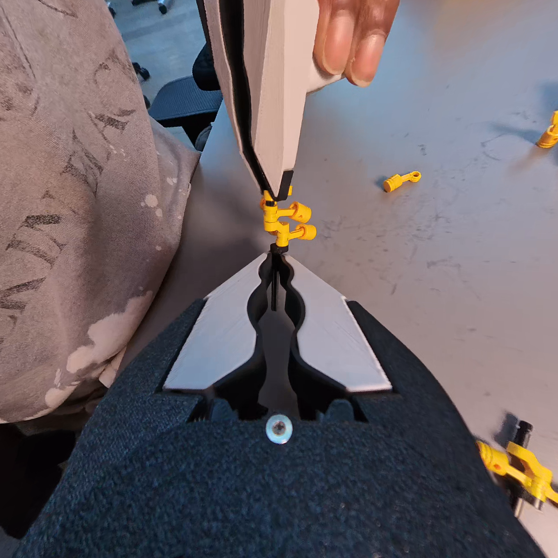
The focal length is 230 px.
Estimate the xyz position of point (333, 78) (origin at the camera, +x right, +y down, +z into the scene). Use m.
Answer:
(0.022, -0.081, 0.095)

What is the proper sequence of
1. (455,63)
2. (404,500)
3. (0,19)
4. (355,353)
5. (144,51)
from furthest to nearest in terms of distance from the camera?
1. (144,51)
2. (455,63)
3. (0,19)
4. (355,353)
5. (404,500)

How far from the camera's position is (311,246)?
0.593 ft

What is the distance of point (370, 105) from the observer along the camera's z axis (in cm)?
21.2

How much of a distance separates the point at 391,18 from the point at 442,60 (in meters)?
0.190

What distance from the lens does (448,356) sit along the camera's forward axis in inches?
5.19

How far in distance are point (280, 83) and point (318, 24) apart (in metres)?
0.024

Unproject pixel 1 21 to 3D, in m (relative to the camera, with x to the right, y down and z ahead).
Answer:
(-0.137, -0.126, 0.115)

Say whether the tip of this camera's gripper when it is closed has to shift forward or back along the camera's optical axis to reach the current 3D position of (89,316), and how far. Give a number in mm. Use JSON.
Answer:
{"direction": "forward", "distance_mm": 22}

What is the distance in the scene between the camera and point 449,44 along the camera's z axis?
0.211 metres

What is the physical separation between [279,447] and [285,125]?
103 millimetres

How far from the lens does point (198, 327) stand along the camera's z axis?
0.083 m

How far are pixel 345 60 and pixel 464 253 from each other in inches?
5.05

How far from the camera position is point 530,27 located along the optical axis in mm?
192

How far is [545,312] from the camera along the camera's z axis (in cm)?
12.6

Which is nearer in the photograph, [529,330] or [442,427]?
[442,427]

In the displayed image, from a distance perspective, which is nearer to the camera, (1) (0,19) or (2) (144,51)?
(1) (0,19)

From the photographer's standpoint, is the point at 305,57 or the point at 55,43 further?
the point at 55,43

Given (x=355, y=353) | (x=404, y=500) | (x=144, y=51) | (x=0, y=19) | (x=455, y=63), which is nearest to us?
(x=404, y=500)

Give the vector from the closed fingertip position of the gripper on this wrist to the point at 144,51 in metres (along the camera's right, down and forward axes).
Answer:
(-1.125, -1.887, 1.803)

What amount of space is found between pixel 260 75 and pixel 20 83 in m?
0.142

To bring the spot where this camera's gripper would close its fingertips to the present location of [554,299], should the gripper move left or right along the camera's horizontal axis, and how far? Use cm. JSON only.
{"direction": "right", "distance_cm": 15.0}

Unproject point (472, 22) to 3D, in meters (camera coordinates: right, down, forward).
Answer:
(0.175, -0.232, 0.212)

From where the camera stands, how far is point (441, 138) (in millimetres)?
181

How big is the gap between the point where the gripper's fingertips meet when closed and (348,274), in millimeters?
51

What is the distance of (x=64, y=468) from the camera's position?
0.236 m
